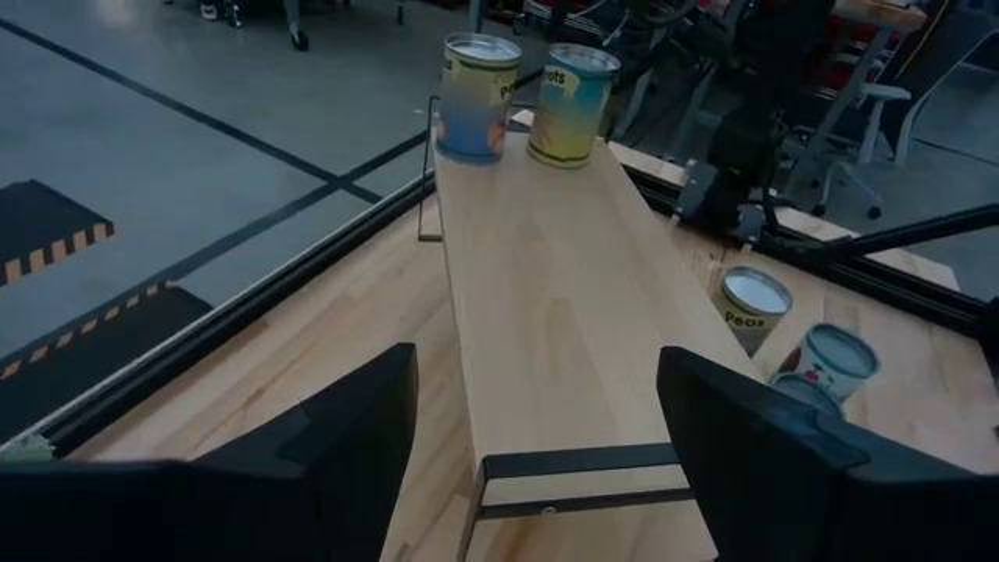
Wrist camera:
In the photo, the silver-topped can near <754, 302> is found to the right of the gripper.
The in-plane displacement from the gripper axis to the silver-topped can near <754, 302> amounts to 9 inches to the right and 5 inches down.
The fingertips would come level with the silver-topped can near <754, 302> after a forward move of 14 inches.
